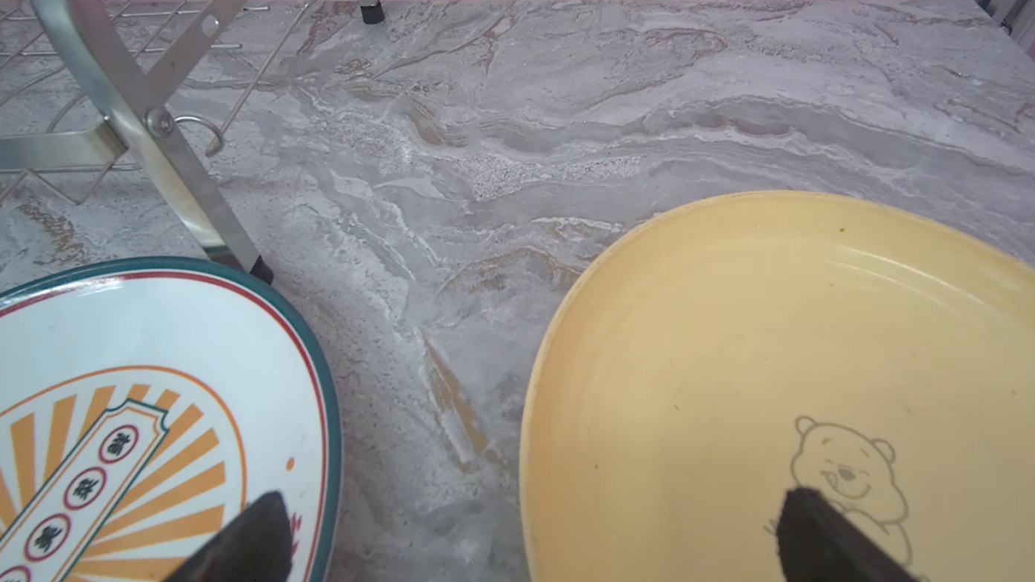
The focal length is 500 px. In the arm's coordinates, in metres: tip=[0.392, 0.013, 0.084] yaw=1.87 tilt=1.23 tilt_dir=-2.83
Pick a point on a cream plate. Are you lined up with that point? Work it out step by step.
Cream plate: at (51, 443)
Where the gripper would land if lowered vertically: (535, 574)
Offset right in the picture: about -0.178 m
Offset up in the picture: about 0.048 m
Picture right, in the arm's axes = (cos(yaw), sin(yaw)) = (cos(1.87), sin(1.87)) = (-0.295, 0.956)
Picture up, in the arm's axes = (-sin(yaw), cos(yaw)) = (-0.956, -0.295)
Move = offset right * picture right + offset up * picture up = -0.178 * (-0.295, 0.956) + 0.048 * (-0.956, -0.295) = (0.007, -0.184) m
New position = tip + move = (0.392, 0.013) + (0.007, -0.184) = (0.399, -0.171) m
Length of the move = sqrt(0.007^2 + (-0.184)^2) = 0.184 m
Lined up (within 0.02 m)? 0.184 >= 0.02, so no
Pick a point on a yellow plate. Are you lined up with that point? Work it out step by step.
Yellow plate: at (792, 339)
Where the gripper would land if lowered vertically: (535, 574)
Offset right in the picture: about 0.097 m
Offset up in the picture: about 0.073 m
Picture right, in the arm's axes = (cos(yaw), sin(yaw)) = (cos(1.87), sin(1.87)) = (-0.295, 0.956)
Picture up, in the arm's axes = (-sin(yaw), cos(yaw)) = (-0.956, -0.295)
Move = offset right * picture right + offset up * picture up = 0.097 * (-0.295, 0.956) + 0.073 * (-0.956, -0.295) = (-0.098, 0.071) m
New position = tip + move = (0.392, 0.013) + (-0.098, 0.071) = (0.294, 0.084) m
Length of the move = sqrt((-0.098)^2 + 0.071^2) = 0.121 m
Lined up (within 0.02 m)? 0.121 >= 0.02, so no
